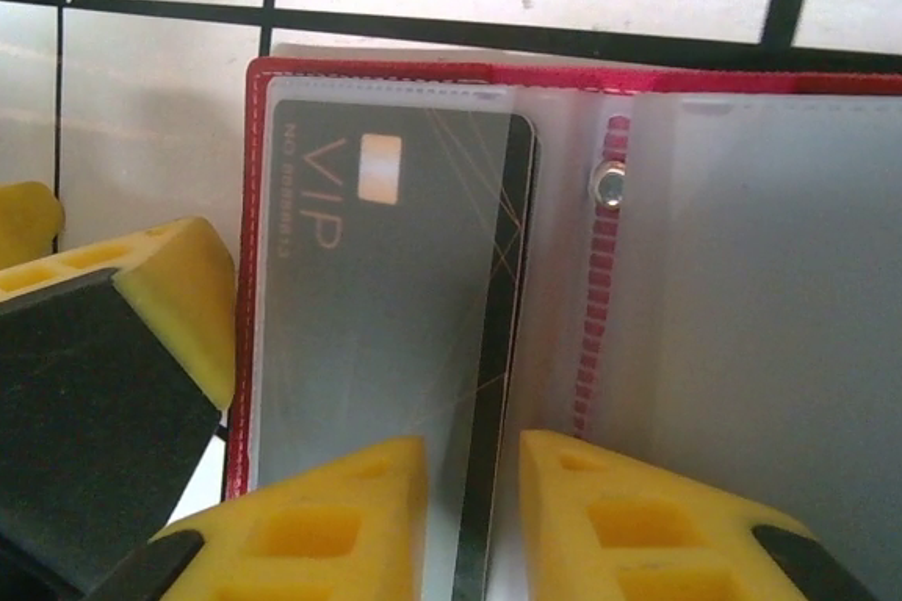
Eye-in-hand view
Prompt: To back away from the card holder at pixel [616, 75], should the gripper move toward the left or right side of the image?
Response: left

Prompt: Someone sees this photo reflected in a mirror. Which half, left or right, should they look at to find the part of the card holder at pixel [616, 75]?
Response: left

